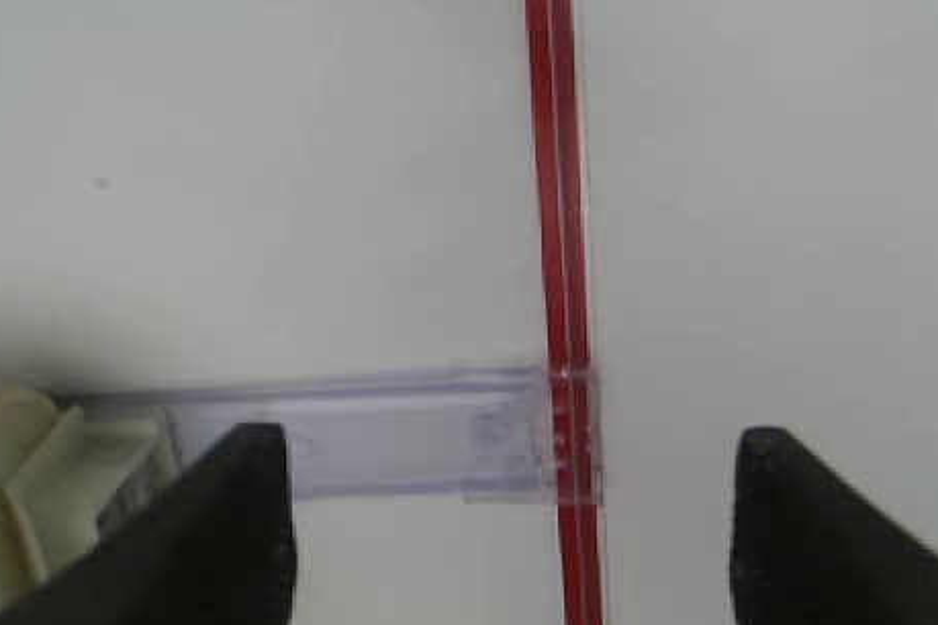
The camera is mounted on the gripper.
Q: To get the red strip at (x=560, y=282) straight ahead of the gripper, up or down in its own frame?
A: down
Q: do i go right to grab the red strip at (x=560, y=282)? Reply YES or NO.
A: YES
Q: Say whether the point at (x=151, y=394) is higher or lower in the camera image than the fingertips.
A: higher
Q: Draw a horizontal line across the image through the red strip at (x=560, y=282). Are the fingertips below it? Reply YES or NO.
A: YES
